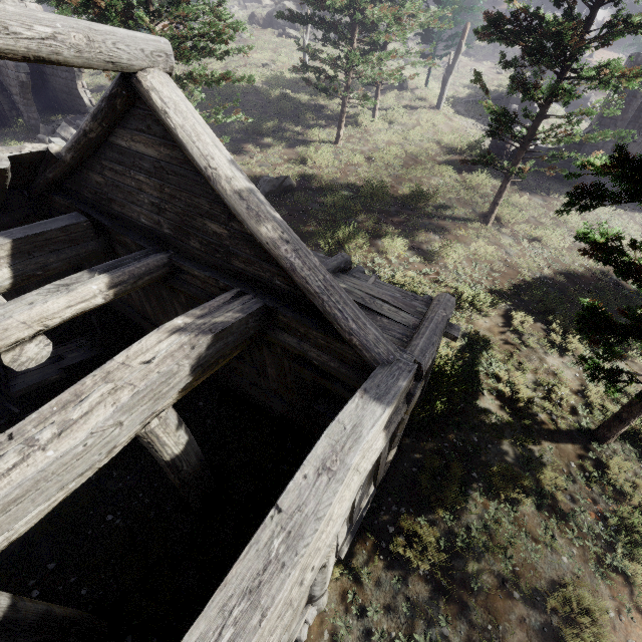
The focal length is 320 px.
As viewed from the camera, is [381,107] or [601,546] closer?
[601,546]

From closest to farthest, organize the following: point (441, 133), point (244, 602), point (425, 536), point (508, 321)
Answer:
point (244, 602) → point (425, 536) → point (508, 321) → point (441, 133)

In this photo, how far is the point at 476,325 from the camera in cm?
1043

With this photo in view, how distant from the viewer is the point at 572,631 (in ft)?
17.2

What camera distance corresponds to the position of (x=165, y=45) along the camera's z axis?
4.17 metres

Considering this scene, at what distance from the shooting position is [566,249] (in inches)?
563

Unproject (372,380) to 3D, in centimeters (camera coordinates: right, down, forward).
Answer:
(61, 70, 378)

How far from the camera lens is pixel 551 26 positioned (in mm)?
9203

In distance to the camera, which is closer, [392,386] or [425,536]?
[392,386]

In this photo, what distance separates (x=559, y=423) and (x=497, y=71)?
45.9 meters

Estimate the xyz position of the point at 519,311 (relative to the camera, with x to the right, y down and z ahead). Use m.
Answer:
(6.67, -0.32, 10.80)

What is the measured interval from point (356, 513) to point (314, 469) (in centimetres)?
251

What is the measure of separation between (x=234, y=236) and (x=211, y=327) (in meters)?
1.41

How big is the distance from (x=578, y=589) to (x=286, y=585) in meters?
6.72

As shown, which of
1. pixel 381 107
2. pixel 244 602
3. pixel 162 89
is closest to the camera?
pixel 244 602

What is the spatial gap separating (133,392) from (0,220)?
22.3 ft

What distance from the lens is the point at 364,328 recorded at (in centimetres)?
407

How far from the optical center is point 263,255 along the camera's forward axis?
450 cm

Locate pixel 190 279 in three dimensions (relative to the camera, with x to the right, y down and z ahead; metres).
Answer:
(-2.27, -0.72, 5.55)

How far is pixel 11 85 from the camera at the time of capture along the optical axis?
57.5 feet

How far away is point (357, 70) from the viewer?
696 inches

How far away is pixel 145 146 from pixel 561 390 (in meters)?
11.0

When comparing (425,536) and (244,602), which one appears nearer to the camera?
(244,602)
